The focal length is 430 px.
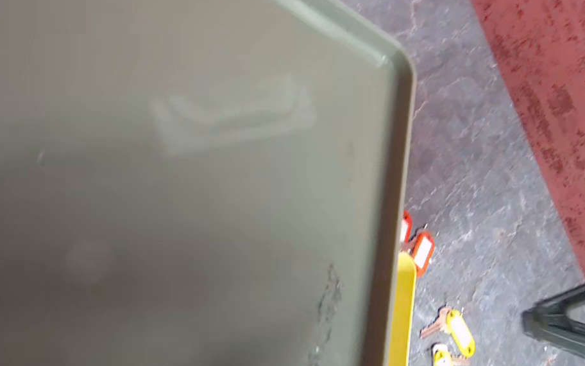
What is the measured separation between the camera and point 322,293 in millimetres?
139

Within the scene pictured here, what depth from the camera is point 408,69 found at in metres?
0.182

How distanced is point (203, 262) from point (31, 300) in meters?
0.043

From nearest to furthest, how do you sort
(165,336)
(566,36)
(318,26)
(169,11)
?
1. (165,336)
2. (169,11)
3. (318,26)
4. (566,36)

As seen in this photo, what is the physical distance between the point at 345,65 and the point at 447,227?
0.364 m

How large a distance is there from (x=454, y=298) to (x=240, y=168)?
1.296 ft

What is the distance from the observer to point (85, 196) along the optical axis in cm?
11.3

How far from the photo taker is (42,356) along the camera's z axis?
0.098m

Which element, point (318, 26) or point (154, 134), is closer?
point (154, 134)

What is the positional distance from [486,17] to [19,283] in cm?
76.0

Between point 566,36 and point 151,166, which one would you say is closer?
point 151,166

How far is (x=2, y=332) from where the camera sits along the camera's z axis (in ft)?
0.313

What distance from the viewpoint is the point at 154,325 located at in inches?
4.39

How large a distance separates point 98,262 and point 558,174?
2.349ft

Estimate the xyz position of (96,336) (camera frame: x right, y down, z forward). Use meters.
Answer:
(-0.049, 0.036, 0.104)

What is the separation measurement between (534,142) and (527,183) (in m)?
0.120

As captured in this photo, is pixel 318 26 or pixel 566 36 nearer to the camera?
pixel 318 26

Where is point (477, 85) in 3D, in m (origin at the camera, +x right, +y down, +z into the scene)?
(0.254, -0.124, 0.606)

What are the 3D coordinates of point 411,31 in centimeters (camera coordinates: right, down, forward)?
(15.1, -17.9, 56.7)

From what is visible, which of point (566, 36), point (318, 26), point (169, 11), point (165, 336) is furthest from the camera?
point (566, 36)

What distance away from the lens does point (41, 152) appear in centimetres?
11.0

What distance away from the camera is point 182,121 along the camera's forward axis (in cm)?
13.2

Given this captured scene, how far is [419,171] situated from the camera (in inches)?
19.44
